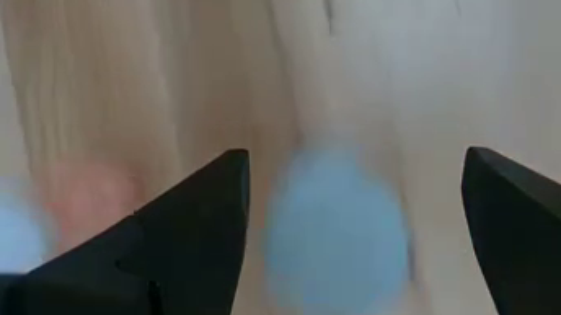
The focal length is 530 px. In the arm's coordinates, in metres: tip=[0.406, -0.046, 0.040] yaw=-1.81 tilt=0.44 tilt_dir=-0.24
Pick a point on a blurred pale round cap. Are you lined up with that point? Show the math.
Blurred pale round cap: pixel (336, 234)
Spot straight below the gripper: (358, 173)
Offset right in the picture: about -0.004 m
Offset up in the picture: about -0.011 m
Picture right, in the arm's axes = (cos(yaw), sin(yaw)) = (cos(-1.81), sin(-1.81)) = (-0.237, -0.972)
Picture up, in the arm's axes = (-sin(yaw), cos(yaw)) = (0.972, -0.237)
Move = offset right * picture right + offset up * picture up = -0.004 * (-0.237, -0.972) + (-0.011) * (0.972, -0.237) = (-0.010, 0.006) m
Target = tip + move = (0.406, -0.046) + (-0.010, 0.006) = (0.396, -0.040) m
Length of the move = sqrt((-0.010)^2 + 0.006^2) = 0.012 m
Lined up (within 0.02 m)? 0.012 < 0.02, so yes
